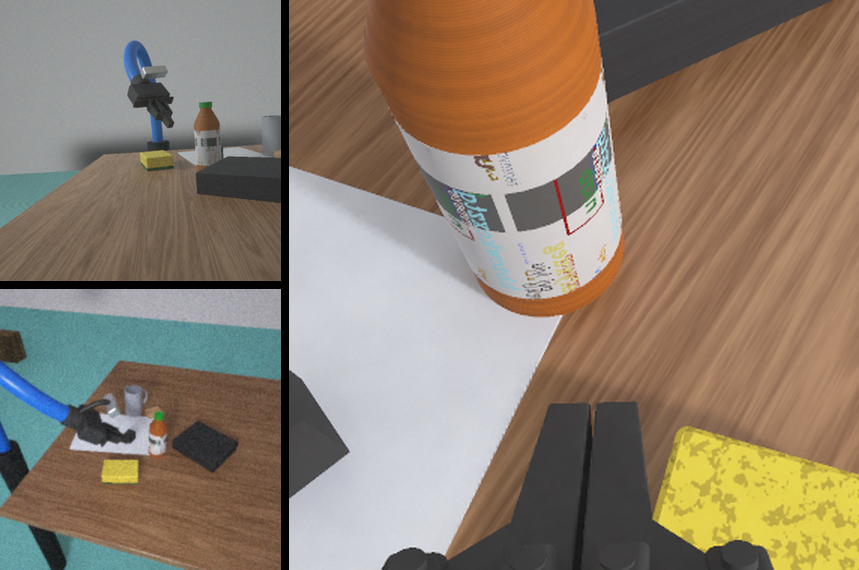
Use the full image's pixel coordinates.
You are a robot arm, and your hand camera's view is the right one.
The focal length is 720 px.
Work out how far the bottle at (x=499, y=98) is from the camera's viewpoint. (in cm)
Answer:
It's 16.8cm away.
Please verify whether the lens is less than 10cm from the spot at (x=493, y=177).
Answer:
No
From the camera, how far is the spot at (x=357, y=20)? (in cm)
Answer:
Around 35.8cm.
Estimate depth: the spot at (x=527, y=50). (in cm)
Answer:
Somewhere near 16.5cm.
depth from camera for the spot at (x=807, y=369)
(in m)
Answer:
Around 0.246m.
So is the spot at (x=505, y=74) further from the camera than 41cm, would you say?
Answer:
No
